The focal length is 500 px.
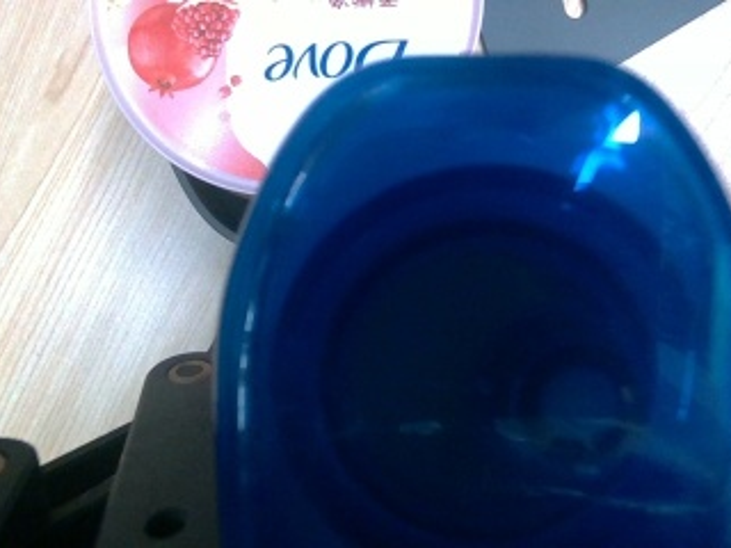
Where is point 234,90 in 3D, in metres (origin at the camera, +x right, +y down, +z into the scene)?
(-0.032, -0.044, 0.118)

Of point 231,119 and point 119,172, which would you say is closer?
point 231,119

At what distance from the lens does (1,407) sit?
20.0 cm

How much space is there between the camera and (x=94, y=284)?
0.20 metres

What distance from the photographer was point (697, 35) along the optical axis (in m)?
0.19

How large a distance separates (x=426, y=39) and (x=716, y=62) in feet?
0.45

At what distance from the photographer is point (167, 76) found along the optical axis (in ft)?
0.39

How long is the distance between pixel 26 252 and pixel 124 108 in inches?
4.51

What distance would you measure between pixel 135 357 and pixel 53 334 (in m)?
0.04

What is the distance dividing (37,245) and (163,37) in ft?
0.41

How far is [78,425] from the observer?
199 mm

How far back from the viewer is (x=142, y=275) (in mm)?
196

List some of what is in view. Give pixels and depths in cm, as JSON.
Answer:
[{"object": "pink Dove jar", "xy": [293, 69], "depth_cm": 11.7}]

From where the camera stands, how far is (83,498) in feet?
0.21

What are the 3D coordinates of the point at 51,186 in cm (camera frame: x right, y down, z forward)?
(-12.6, -3.5, 19.4)

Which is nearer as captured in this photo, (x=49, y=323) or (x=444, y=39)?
(x=444, y=39)

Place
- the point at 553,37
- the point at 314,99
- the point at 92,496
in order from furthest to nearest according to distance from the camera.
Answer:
1. the point at 553,37
2. the point at 314,99
3. the point at 92,496

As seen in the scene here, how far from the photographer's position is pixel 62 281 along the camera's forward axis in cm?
19.6
